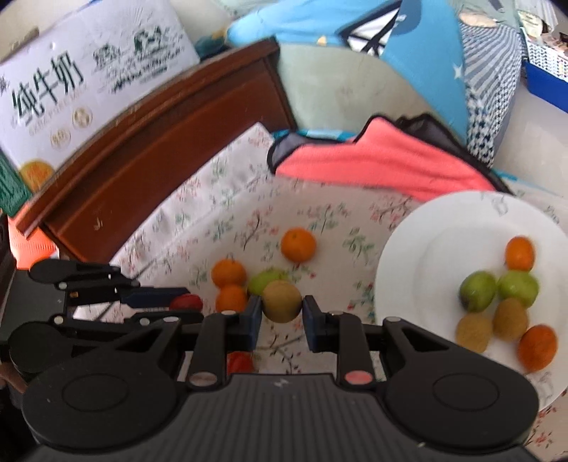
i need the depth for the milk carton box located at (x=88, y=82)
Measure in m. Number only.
0.250
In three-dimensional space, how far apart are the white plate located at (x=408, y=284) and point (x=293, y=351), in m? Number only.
0.103
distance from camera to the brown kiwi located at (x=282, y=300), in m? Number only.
0.140
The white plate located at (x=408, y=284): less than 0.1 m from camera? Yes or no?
No.
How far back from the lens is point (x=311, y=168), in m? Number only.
0.318
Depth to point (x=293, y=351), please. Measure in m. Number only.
0.192
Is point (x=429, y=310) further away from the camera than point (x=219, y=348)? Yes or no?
Yes.
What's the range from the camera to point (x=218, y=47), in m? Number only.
0.459
